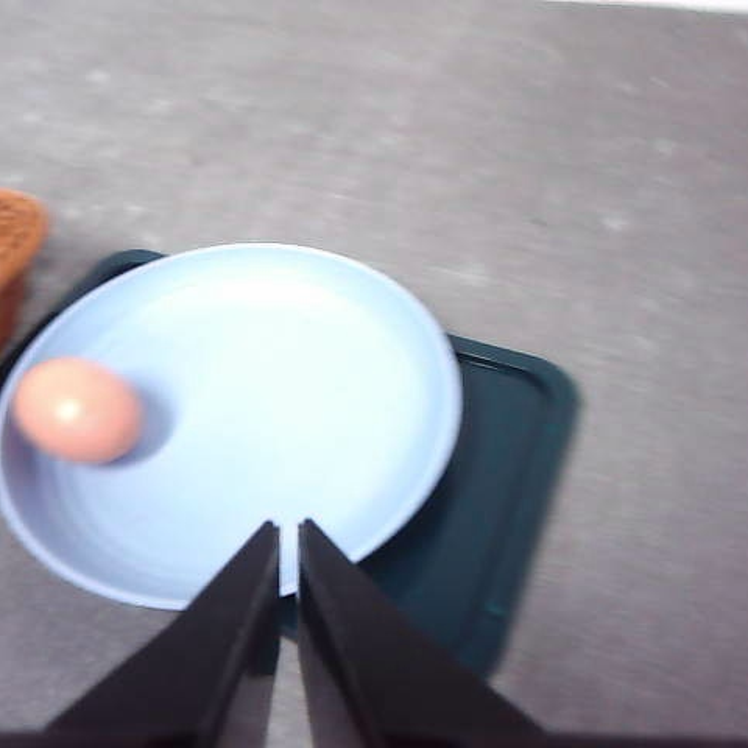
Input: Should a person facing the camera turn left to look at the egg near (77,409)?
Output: No.
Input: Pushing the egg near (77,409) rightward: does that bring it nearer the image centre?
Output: Yes.
